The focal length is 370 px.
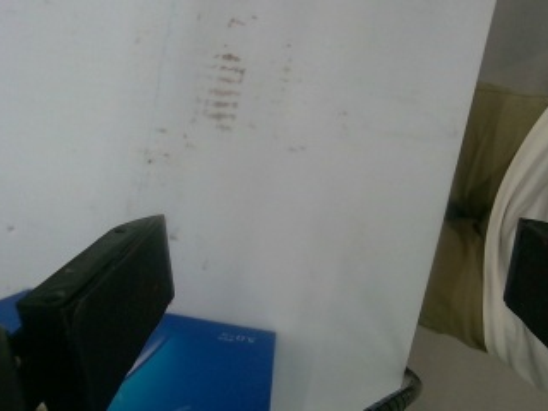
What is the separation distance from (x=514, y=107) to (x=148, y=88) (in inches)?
17.54

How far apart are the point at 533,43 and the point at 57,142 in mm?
1209

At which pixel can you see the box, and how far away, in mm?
(194, 367), 302 mm

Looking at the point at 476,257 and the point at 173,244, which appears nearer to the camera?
the point at 173,244

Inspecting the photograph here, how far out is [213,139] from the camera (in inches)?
14.60

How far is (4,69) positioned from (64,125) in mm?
76

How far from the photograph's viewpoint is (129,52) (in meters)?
0.367

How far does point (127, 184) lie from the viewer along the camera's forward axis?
1.229ft

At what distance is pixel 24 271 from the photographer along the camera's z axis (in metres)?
0.382

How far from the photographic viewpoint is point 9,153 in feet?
1.229

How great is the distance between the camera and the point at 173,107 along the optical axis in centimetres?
36.9

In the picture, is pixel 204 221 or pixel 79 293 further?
pixel 204 221

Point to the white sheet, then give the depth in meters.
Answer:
(322,172), 0.371 meters

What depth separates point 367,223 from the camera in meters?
0.373

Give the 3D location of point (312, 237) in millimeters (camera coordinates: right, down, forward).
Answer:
(39, 32, 375)

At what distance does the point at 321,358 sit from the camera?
382 millimetres

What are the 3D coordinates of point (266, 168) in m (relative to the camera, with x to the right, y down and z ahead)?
(-0.007, -0.037, 0.372)

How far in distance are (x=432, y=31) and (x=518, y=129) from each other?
7.69 inches

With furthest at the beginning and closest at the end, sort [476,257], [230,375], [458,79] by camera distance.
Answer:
[476,257] > [458,79] > [230,375]
